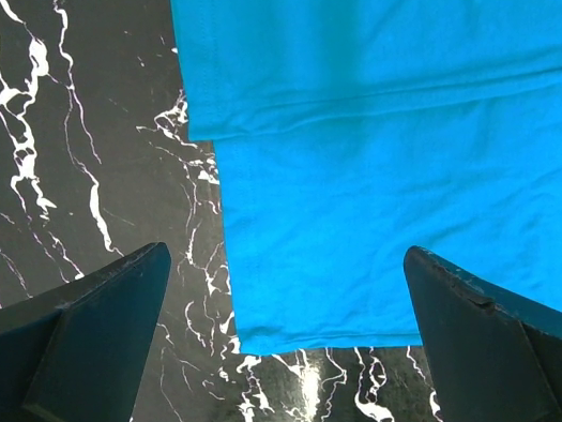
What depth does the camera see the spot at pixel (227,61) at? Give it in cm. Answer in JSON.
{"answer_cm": 23.1}
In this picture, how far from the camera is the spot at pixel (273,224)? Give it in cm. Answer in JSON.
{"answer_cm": 26.8}
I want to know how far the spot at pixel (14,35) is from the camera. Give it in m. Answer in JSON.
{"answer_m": 0.245}
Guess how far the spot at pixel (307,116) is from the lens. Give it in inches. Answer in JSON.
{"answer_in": 9.3}
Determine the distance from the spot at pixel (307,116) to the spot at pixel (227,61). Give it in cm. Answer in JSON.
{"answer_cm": 5.4}
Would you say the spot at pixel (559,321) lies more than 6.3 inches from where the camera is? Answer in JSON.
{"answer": false}
